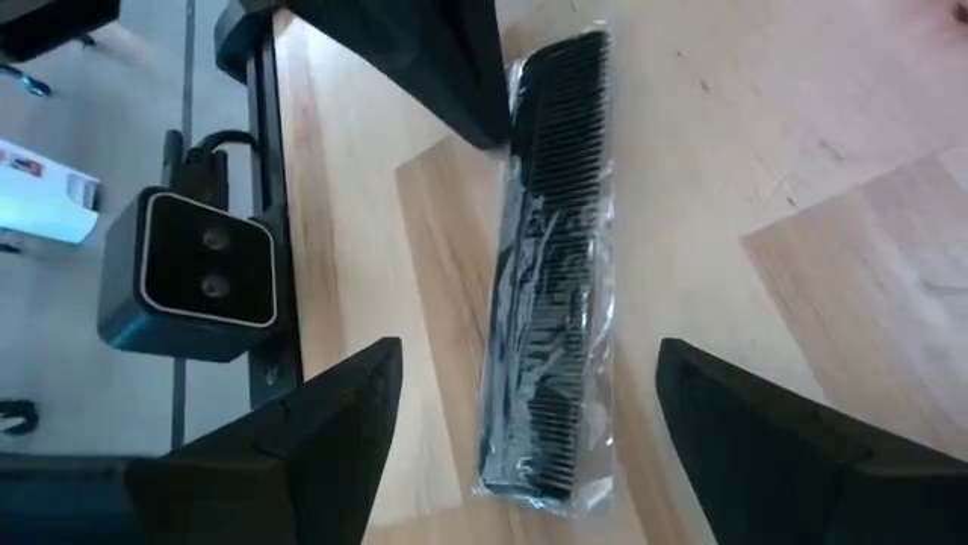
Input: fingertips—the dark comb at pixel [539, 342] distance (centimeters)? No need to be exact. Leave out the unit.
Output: 2
